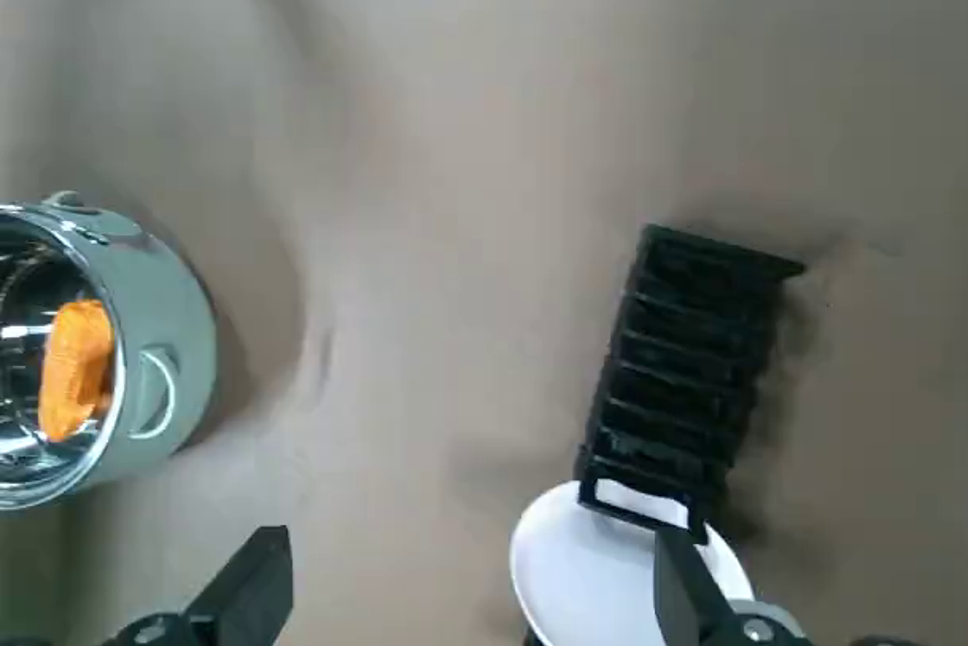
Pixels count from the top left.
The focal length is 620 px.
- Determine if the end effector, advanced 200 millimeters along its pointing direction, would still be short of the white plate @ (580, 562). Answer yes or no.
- Yes.
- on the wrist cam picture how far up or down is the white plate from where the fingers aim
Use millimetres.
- Down 174 millimeters.
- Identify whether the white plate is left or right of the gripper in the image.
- Right.
